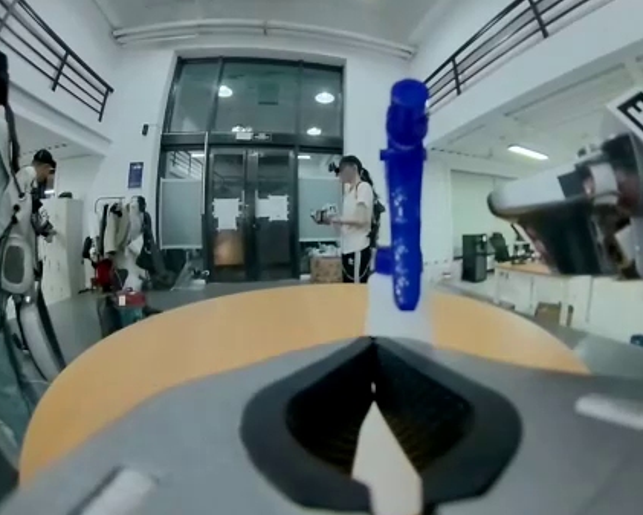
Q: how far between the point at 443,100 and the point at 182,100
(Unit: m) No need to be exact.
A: 4.1 meters
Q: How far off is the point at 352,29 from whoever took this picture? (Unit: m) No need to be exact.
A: 2.8 meters
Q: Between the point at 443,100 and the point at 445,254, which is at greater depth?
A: the point at 445,254
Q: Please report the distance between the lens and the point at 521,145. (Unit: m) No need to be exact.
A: 2.3 meters
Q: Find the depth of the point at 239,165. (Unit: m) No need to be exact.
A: 3.4 meters
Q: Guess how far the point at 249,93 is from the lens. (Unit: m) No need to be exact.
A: 3.2 meters
